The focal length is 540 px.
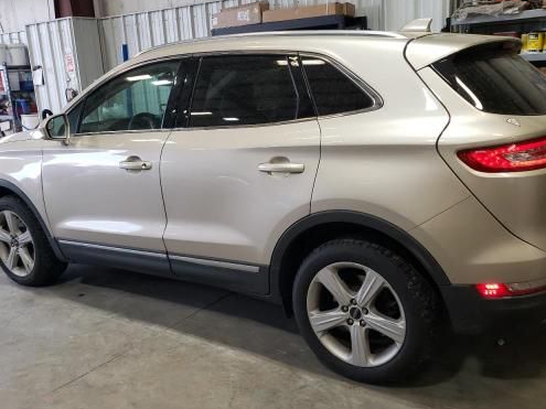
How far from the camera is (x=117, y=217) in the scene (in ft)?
10.6

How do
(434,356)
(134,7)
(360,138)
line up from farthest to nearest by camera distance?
(134,7) → (434,356) → (360,138)

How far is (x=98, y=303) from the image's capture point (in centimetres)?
362

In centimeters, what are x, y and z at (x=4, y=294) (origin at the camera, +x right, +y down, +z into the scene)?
(-191, 65, 389)

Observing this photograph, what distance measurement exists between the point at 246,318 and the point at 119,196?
1.04m

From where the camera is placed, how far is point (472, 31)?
18.7ft

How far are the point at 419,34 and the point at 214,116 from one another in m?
1.07

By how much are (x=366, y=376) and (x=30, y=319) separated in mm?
2205

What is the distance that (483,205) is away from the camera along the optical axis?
2006 mm

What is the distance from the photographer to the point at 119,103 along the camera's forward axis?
3322mm

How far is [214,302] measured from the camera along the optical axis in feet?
11.5

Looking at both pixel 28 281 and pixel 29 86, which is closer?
pixel 28 281

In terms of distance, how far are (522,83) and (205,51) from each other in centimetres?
158

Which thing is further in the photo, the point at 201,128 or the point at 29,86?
the point at 29,86

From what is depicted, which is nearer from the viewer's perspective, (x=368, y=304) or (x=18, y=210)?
(x=368, y=304)

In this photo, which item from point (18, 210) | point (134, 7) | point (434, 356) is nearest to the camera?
point (434, 356)

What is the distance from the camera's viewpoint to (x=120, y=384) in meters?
2.62

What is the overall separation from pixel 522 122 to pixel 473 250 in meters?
0.52

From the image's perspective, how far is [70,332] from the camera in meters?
3.22

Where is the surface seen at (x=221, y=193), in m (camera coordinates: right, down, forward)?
(-0.26, -0.05, 2.71)

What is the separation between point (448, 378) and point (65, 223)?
2.47 m

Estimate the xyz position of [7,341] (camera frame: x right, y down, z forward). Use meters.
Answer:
(-1.54, 0.80, 3.16)

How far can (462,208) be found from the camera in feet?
6.68
